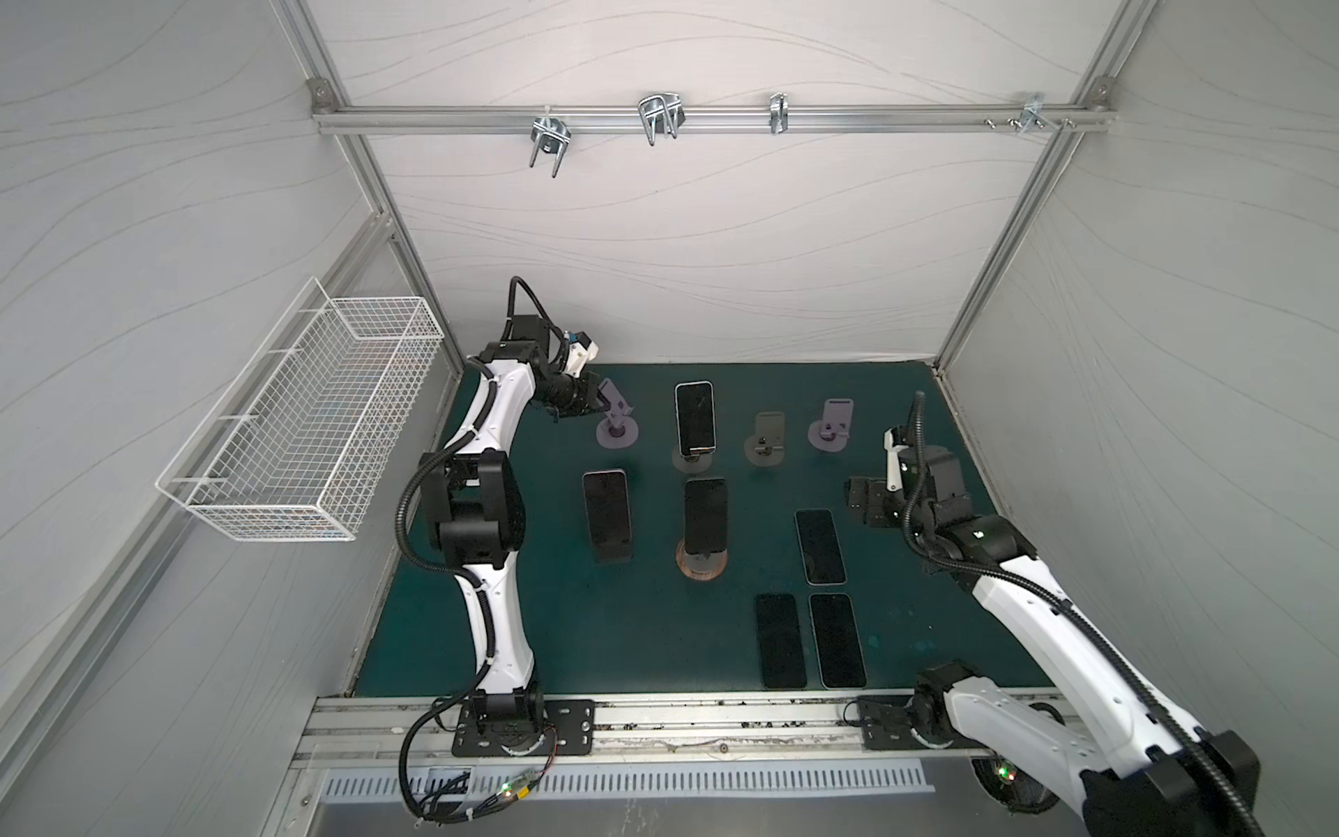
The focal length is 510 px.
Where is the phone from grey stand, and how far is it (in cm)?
(835, 626), 84.2 cm
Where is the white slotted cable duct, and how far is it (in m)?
(346, 786), 0.708 m
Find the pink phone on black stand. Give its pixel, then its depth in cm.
(604, 495), 84.4 cm
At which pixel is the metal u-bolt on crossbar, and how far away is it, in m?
(660, 114), 0.794 m
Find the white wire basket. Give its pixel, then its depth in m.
(299, 444), 0.697 m
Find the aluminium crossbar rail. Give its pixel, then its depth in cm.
(328, 118), 79.1 cm
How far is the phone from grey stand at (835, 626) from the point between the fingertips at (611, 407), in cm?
53.8
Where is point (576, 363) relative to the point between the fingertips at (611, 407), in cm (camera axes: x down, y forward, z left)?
-7.8, -6.1, 5.3
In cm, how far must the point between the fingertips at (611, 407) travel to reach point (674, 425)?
12.7
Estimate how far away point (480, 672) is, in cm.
63.0
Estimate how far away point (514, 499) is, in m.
0.580
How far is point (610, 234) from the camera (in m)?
1.014
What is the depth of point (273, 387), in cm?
66.8
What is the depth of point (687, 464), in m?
1.066
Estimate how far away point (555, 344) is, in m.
0.867
